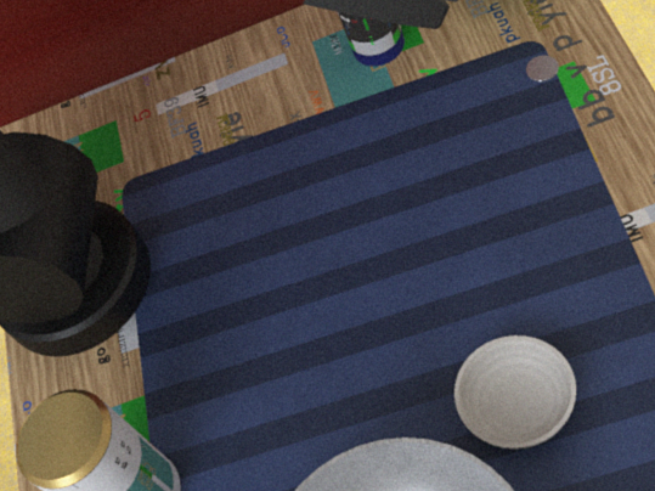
The range from the camera to the spot at <43, 442> is 27.0 inches.
The camera depth at the can at <96, 463> is 26.4 inches.
In camera coordinates, the spot at <366, 63> has a depth of 36.8 inches.
The z-distance from the camera to the bowl at <515, 391> is 29.3 inches.
The range from the camera to the spot at <131, 49> is 41.7 inches.
